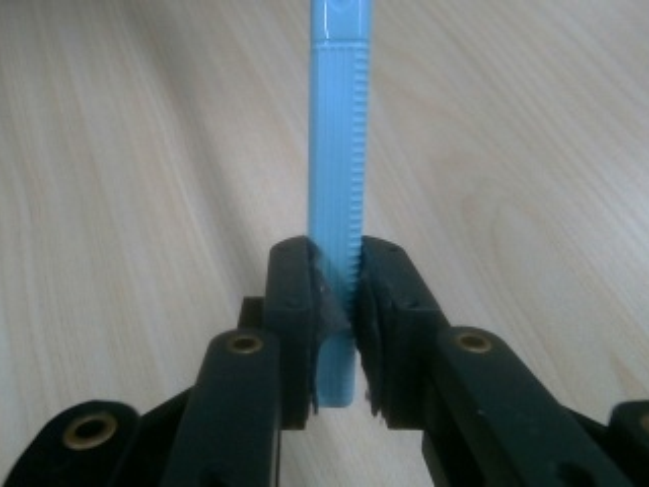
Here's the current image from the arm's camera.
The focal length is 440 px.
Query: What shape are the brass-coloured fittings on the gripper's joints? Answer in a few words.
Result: Round, like rings
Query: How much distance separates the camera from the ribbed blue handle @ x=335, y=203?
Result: 8.7 cm
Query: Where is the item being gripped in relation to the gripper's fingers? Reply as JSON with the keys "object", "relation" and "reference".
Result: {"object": "blue ribbed plastic item", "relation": "between", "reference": "black gripper fingers"}
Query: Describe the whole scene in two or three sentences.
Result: A black two-fingered gripper is holding a slim blue plastic object with ridges along one side. Behind it is a pale surface with a wood-grain pattern. Brass-coloured rings are visible at the joints of the gripper.
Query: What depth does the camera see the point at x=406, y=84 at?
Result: 21.8 cm
